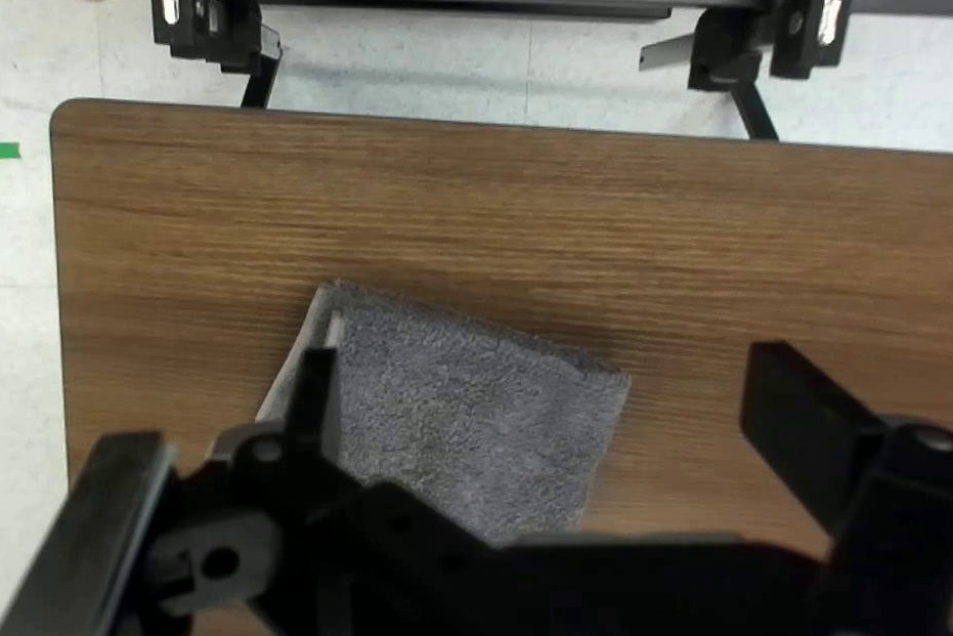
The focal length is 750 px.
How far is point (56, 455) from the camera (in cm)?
122.0
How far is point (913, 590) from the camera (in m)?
0.081
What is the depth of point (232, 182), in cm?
39.7
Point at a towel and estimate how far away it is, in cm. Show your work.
Location: (469, 410)
Opposite edges: (297, 334), (595, 475)
Size in the image = √((595 - 297)² + (475 - 334)²) = 330 px
Physical size ≈ 17.6 cm
Distance = focal length · physical size / size in the image = 750 · 17.6 / 330 = 40.0 cm
